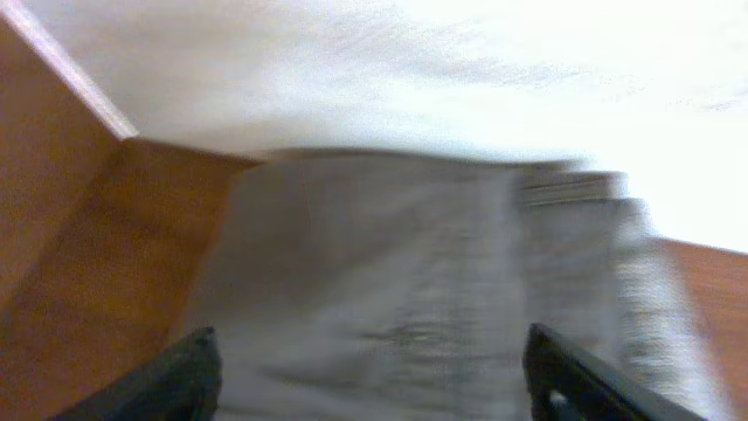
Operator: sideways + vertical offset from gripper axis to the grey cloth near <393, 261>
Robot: Aligning the claw with the grey cloth near <393, 261> in the end effector's frame takes 1.2 cm right and 7.3 cm down.
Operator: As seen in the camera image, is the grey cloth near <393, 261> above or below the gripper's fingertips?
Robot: The grey cloth near <393, 261> appears above the gripper's fingertips in the camera image.
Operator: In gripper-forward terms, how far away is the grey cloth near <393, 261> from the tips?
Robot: The axial distance from the jaws to the grey cloth near <393, 261> is 14.8 cm.
